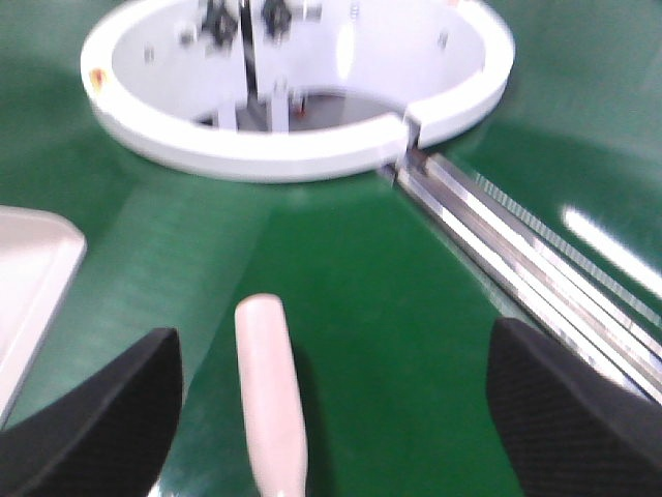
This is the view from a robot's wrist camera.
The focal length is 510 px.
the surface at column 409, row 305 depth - 475 mm
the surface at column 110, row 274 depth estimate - 491 mm
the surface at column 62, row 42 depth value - 834 mm
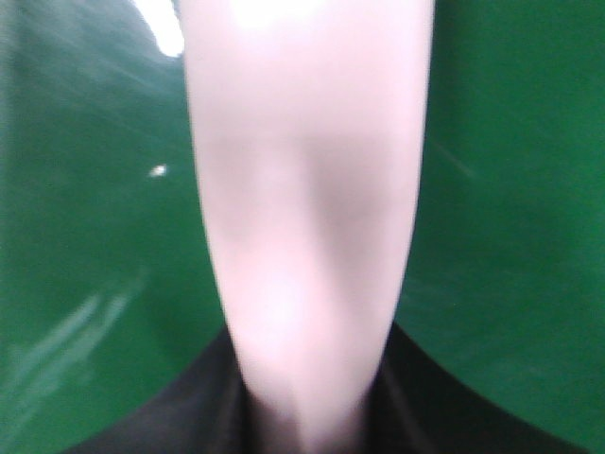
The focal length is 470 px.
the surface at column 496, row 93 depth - 145 mm
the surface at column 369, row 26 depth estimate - 77 mm
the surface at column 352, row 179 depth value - 83 mm
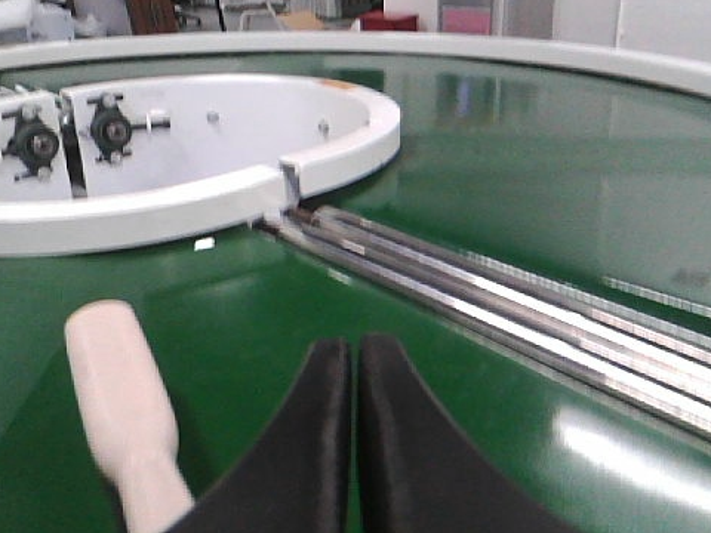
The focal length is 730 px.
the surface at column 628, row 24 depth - 3210 mm
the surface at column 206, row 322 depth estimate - 512 mm
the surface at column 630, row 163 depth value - 811 mm
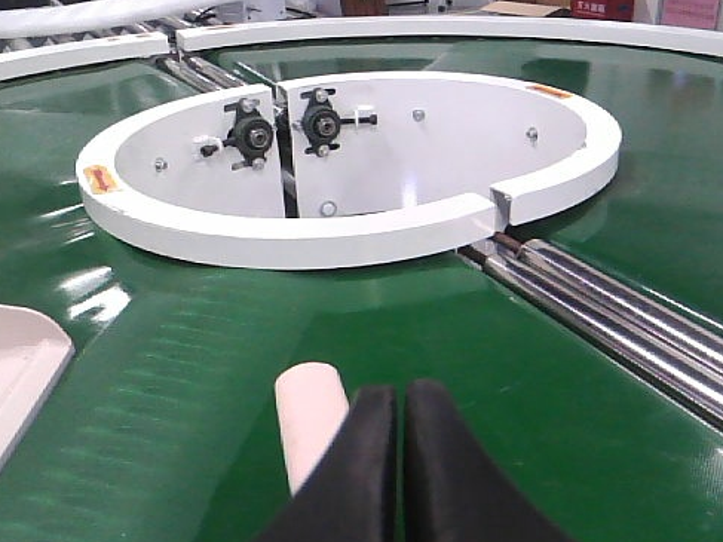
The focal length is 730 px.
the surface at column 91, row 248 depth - 709 mm
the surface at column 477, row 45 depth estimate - 1492 mm
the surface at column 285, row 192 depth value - 1150 mm
